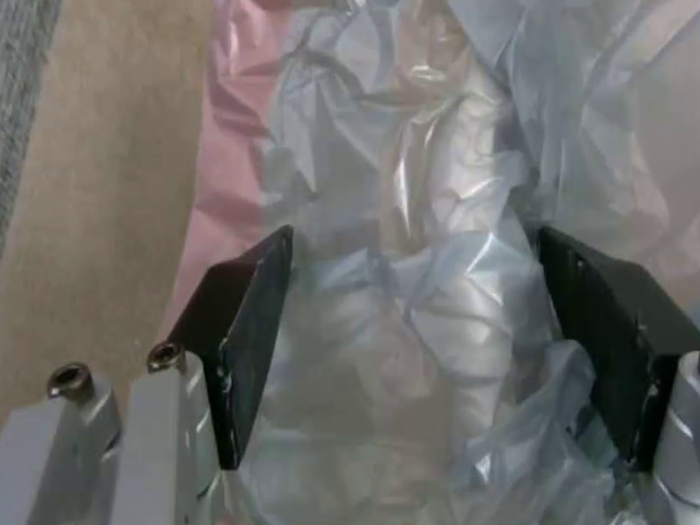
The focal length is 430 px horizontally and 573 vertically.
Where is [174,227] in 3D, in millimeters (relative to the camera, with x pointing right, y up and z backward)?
(-140, 21, -355)

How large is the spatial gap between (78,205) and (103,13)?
137 millimetres

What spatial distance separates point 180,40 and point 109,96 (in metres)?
0.07

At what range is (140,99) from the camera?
1.231 feet

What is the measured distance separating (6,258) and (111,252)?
67mm

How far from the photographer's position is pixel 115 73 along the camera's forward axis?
375mm

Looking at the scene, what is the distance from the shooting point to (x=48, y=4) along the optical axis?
376 millimetres

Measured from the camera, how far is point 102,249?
33.8 cm

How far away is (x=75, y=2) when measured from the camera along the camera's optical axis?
381 mm

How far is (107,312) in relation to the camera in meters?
0.33

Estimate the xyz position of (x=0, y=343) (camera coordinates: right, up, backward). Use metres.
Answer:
(-0.237, -0.041, -0.308)

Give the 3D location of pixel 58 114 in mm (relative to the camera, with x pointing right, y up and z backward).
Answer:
(-233, 89, -356)

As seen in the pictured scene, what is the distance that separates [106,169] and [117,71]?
6.9cm

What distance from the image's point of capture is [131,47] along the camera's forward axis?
0.38 m

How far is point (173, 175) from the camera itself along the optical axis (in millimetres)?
367

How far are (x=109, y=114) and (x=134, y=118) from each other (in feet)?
0.06

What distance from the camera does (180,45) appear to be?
1.298 feet

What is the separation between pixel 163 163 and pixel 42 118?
9.3cm
